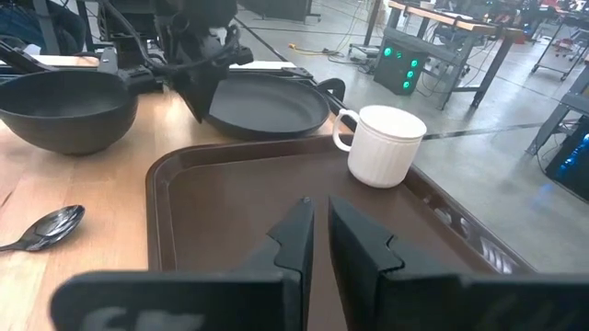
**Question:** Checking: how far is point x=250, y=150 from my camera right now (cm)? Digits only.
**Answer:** 42.5

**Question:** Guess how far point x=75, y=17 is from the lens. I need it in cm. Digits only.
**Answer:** 164.6

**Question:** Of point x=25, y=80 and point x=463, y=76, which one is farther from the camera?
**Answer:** point x=463, y=76

